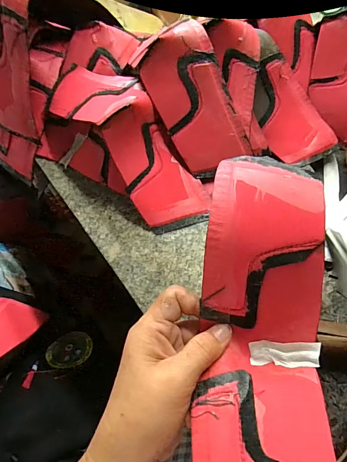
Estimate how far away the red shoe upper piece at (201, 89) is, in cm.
36.5
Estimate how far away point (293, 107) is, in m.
0.396
